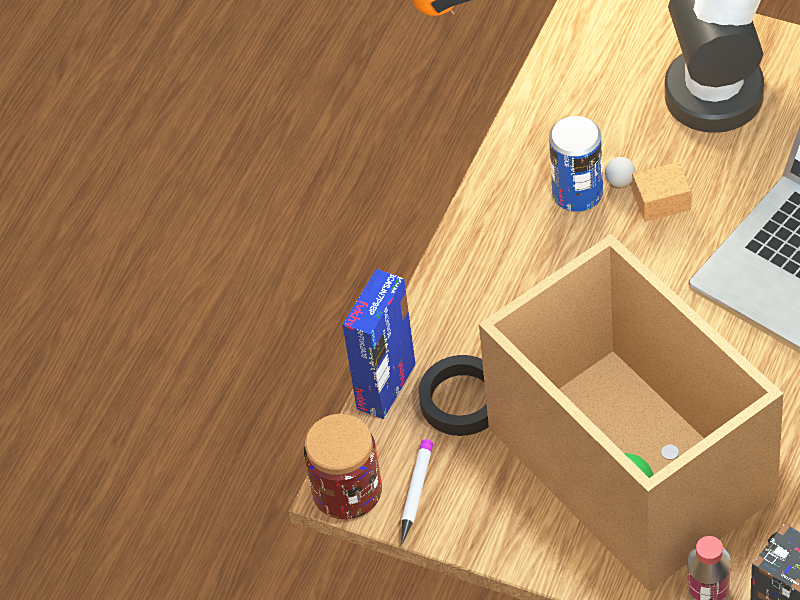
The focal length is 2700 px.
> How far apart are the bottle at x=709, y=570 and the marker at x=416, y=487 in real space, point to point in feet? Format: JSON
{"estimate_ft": 1.3}
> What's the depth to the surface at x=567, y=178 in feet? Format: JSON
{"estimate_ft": 11.3}
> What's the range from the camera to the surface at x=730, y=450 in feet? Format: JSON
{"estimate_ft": 10.0}
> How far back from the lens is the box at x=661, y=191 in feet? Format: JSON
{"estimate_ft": 11.3}
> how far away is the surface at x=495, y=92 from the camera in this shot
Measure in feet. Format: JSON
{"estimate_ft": 15.3}
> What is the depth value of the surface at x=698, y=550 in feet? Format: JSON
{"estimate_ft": 10.1}
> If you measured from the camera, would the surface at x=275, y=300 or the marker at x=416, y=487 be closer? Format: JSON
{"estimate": "marker at x=416, y=487"}
